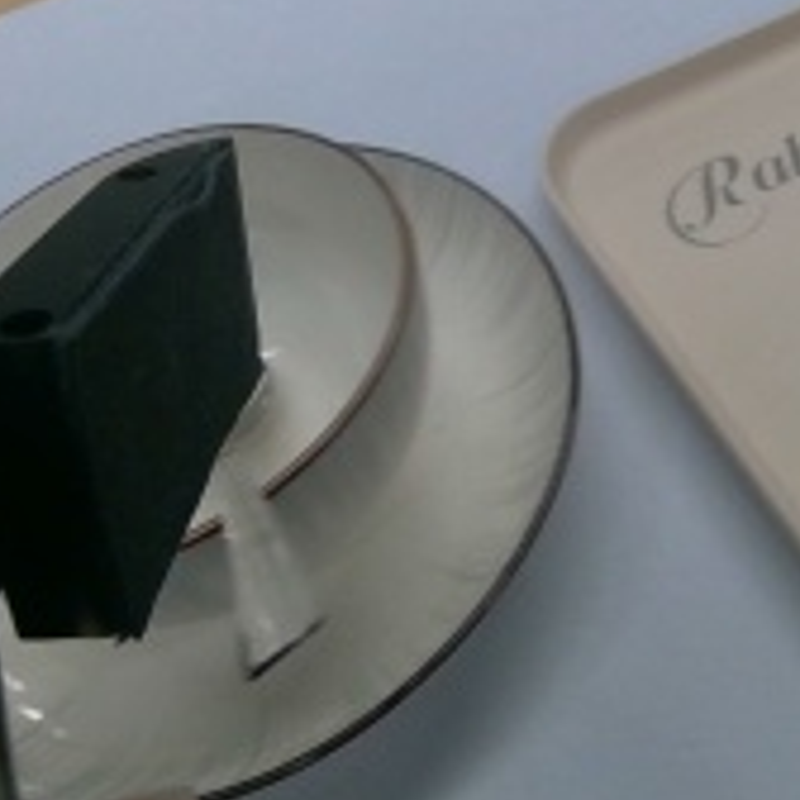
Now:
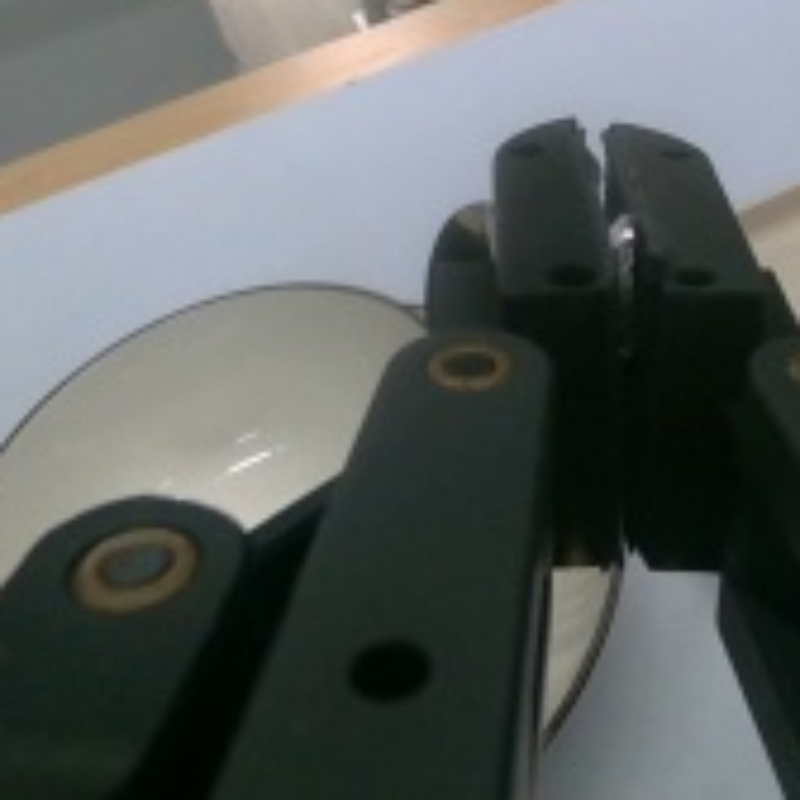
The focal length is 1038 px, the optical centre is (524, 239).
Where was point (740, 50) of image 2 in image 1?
out of view
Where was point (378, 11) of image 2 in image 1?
out of view
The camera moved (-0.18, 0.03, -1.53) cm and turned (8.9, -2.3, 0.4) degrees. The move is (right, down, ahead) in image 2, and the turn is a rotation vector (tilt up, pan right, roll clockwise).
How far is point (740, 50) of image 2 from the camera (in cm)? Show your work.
In image 1: out of view, so can't triangulate
Depth ≈ 47.1 cm
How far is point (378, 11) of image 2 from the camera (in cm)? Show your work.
In image 1: out of view, so can't triangulate
Depth ≈ 202.0 cm
